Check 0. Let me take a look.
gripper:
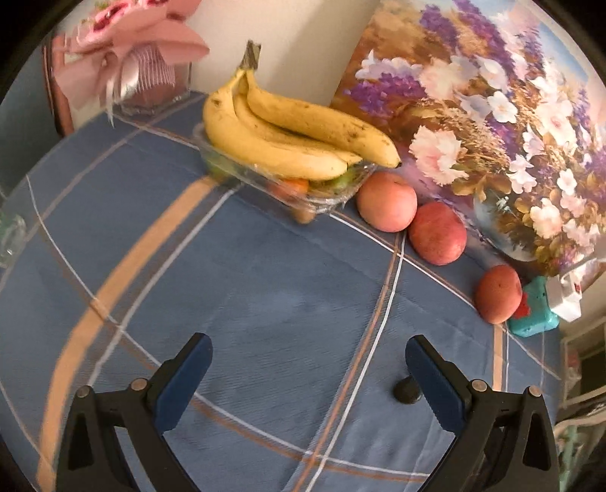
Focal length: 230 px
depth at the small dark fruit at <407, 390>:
0.172 m.
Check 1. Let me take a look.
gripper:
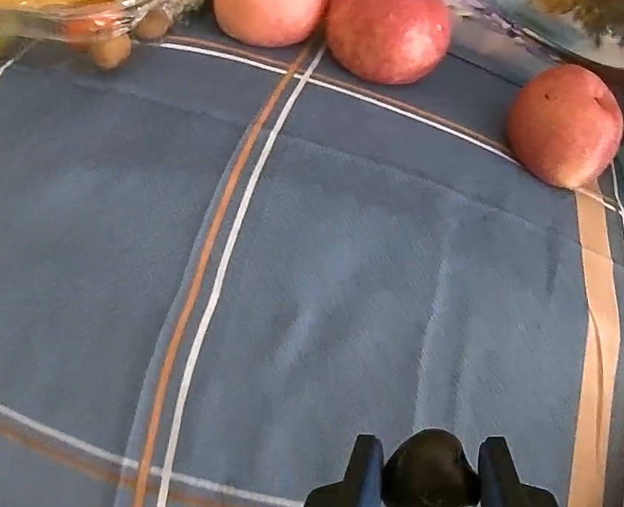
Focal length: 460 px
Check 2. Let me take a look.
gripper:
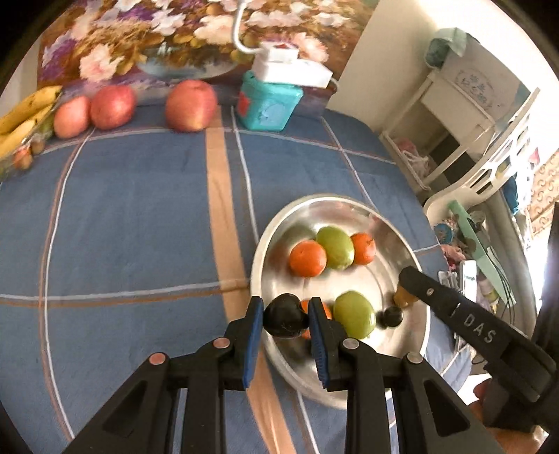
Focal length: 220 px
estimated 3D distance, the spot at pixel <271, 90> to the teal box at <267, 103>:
0.022 m.
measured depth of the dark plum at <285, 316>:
0.116 m.
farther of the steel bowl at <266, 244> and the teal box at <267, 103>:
The teal box.
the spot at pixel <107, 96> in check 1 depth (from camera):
0.242 m.
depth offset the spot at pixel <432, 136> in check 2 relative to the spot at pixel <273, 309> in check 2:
0.449 m.
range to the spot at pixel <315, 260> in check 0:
0.225 m.
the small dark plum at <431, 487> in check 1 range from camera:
0.105 m.
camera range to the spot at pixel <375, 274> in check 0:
0.235 m.
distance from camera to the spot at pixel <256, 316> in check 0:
0.186 m.
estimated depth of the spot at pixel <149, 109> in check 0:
0.277 m.
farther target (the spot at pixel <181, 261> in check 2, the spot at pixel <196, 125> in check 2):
The spot at pixel <196, 125> in check 2.
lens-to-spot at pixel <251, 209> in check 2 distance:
0.227 m.
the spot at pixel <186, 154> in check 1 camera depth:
0.231 m.
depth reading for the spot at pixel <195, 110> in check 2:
0.220 m.
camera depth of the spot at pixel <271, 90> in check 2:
0.241 m.
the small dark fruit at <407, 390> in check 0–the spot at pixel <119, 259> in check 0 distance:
0.295 m.
